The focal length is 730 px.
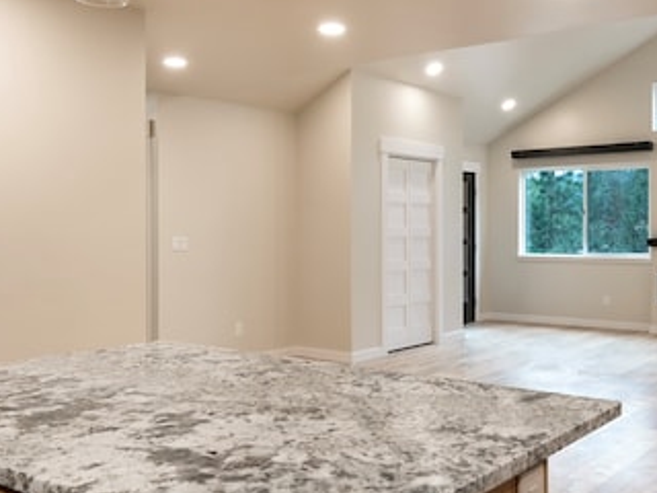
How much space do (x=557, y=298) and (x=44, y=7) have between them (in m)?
7.43

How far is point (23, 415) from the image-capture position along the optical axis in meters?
1.48

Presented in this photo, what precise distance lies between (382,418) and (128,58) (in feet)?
10.0

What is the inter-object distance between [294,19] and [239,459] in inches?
146

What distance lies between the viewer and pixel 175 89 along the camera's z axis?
6013 mm

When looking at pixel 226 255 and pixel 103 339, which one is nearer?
pixel 103 339

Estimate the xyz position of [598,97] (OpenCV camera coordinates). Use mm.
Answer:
(3386, -1864, 8815)

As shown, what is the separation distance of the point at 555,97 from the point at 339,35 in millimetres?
5104

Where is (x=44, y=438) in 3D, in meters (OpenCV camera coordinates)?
(-0.48, 0.33, 1.32)

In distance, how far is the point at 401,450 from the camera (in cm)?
117

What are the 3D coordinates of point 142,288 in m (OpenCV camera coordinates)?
(-0.96, 0.22, 3.97)

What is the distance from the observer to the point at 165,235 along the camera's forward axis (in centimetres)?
609

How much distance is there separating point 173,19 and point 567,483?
3.39 metres

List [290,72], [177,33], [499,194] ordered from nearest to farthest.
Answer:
[177,33], [290,72], [499,194]

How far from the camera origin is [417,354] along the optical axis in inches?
275

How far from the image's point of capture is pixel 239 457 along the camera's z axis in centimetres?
117

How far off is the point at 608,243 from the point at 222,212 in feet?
16.9

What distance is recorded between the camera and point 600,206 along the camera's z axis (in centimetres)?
904

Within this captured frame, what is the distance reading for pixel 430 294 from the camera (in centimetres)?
751

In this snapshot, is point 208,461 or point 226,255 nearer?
point 208,461

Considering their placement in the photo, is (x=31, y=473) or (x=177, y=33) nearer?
(x=31, y=473)

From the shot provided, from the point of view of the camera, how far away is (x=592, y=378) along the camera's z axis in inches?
233

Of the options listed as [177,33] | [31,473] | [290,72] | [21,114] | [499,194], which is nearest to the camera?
[31,473]
